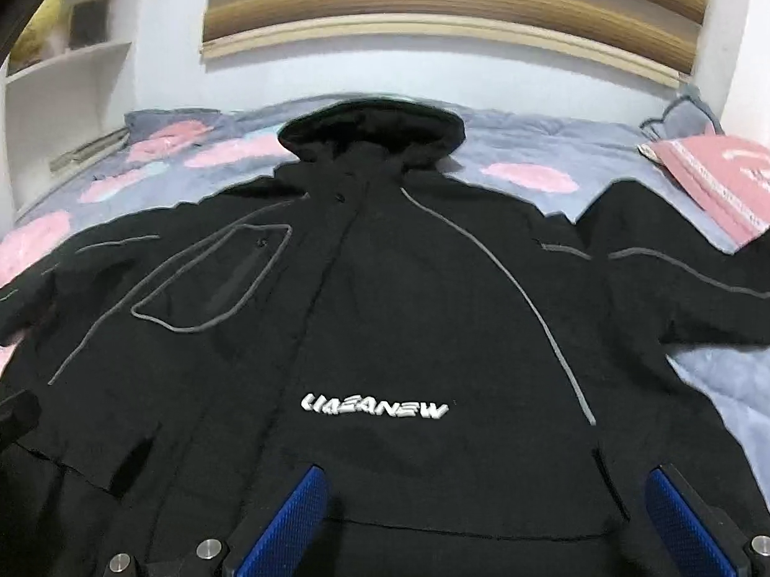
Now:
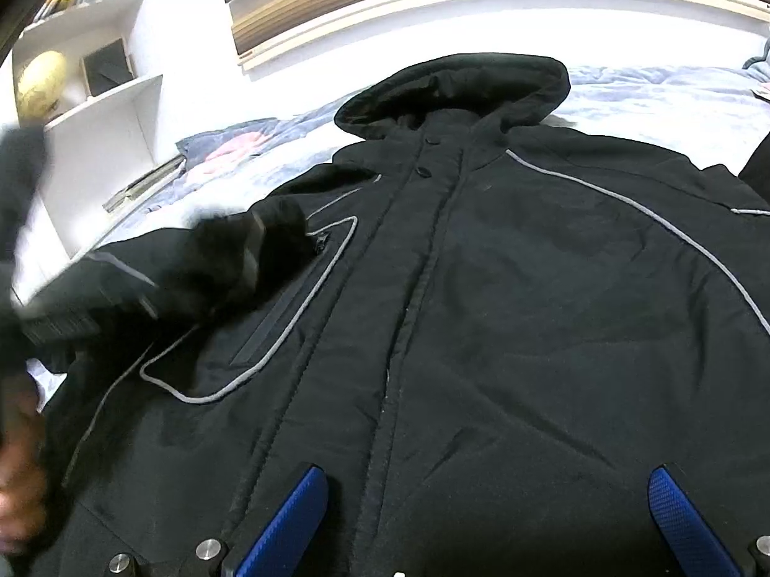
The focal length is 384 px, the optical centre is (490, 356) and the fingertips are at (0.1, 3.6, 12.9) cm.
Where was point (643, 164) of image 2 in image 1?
[498, 211]
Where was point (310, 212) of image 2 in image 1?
[253, 214]
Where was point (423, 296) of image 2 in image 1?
[326, 294]
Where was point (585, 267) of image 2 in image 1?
[437, 288]
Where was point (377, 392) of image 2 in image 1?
[288, 358]
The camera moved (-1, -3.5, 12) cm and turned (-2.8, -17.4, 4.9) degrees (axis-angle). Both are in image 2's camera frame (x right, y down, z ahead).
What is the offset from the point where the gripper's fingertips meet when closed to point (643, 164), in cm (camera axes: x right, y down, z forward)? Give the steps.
In image 1: (498, 211)
Lens distortion: too large to triangulate
Depth by eye ≈ 25.3 cm
Right of the camera ≈ 11.8 cm
Down from the camera ≈ -14.9 cm
From the fingertips = (right, down, depth) - fingertips = (11.8, -14.9, 25.3) - (0.1, 3.6, 12.9) = (11.7, -18.5, 12.4) cm
If I closed now, would that point be between the fingertips? no
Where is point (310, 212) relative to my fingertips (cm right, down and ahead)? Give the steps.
In image 1: (253, 214)
Lens distortion: too large to triangulate
Depth by eye ≈ 28.2 cm
Right of the camera ≈ -15.2 cm
Down from the camera ≈ -12.2 cm
From the fingertips = (right, down, depth) - fingertips = (-15.2, -12.2, 28.2) - (0.1, 3.6, 12.9) = (-15.3, -15.8, 15.3) cm
If I closed now, would that point be between the fingertips? no
